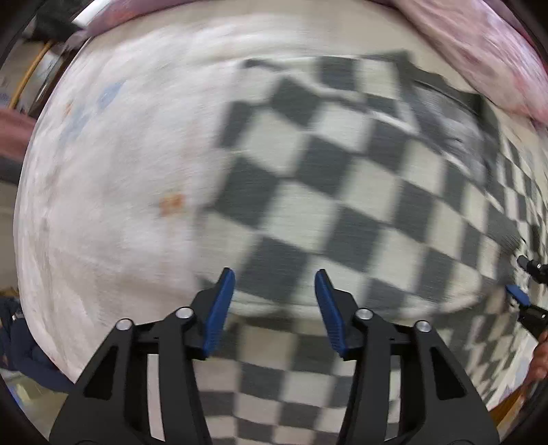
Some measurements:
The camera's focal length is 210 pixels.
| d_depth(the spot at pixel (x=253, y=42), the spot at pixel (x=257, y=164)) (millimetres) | 30 |
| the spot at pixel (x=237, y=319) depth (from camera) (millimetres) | 179 |
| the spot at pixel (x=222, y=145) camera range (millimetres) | 186 |
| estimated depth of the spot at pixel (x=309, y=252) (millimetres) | 174 |
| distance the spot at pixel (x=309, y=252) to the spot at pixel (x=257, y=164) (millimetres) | 89 |
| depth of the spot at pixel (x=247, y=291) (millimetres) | 174 |
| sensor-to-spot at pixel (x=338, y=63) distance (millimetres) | 185 |
